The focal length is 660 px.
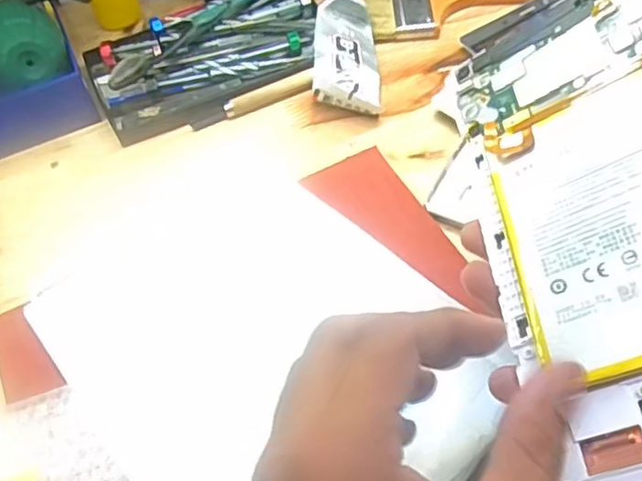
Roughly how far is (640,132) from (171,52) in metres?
0.330

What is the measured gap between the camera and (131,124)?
0.445 metres

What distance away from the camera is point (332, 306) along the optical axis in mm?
356

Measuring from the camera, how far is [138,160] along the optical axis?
0.440 meters

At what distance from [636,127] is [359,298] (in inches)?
6.50

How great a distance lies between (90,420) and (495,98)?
241 millimetres

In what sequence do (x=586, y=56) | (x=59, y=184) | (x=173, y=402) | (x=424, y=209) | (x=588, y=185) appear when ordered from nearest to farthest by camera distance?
1. (x=588, y=185)
2. (x=586, y=56)
3. (x=173, y=402)
4. (x=424, y=209)
5. (x=59, y=184)

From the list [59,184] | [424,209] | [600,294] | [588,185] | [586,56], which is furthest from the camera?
[59,184]

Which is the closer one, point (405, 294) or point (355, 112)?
point (405, 294)

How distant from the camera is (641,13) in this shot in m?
0.263

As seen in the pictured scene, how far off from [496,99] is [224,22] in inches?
9.89

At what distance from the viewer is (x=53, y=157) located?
0.445m

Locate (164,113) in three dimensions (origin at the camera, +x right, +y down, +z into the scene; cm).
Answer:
(-10.6, -8.6, 44.8)

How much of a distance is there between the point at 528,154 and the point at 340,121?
19.4 cm

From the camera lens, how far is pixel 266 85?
0.457 metres

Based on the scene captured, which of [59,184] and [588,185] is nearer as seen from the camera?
[588,185]

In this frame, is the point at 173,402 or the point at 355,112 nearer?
the point at 173,402

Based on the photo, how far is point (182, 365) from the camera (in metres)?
0.339

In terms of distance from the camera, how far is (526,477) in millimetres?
175

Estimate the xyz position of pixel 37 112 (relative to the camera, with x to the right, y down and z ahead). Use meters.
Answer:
(-0.187, -0.084, 0.439)

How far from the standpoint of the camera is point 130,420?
315 millimetres

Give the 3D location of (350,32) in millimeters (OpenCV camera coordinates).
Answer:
(21, -147, 468)

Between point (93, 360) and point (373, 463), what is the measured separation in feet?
0.719
